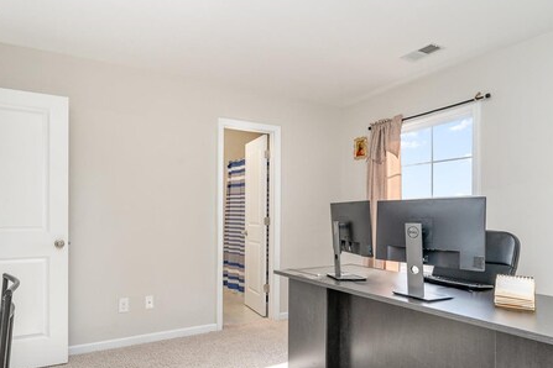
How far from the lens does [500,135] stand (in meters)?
3.21

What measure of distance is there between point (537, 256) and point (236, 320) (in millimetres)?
2827

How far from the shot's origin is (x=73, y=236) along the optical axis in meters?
3.04

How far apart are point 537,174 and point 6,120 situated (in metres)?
3.93

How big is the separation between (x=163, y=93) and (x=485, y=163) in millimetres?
2877

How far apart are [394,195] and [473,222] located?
6.75 ft

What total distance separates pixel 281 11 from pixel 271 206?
7.24 feet

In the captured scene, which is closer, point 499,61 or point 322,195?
point 499,61

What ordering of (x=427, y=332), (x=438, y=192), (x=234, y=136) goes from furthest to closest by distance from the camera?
(x=234, y=136)
(x=438, y=192)
(x=427, y=332)

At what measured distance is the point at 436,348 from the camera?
77.2 inches

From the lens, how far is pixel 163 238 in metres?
3.47

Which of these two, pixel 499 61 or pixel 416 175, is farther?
pixel 416 175

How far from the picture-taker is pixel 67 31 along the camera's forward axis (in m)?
2.75

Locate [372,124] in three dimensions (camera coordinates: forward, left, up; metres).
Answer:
(4.24, -1.03, 0.63)

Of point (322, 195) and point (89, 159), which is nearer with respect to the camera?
point (89, 159)

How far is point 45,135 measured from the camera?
2822 mm

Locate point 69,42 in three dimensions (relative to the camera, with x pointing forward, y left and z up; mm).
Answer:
(2919, 1604, 1090)

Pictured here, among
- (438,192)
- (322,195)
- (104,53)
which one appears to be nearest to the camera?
(104,53)

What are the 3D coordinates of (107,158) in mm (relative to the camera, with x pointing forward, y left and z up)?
(3231, 1479, 217)

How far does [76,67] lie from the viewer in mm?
3160

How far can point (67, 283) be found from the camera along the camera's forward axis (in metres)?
2.83

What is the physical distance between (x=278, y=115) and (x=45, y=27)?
7.72ft

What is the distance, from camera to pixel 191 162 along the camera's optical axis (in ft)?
12.0
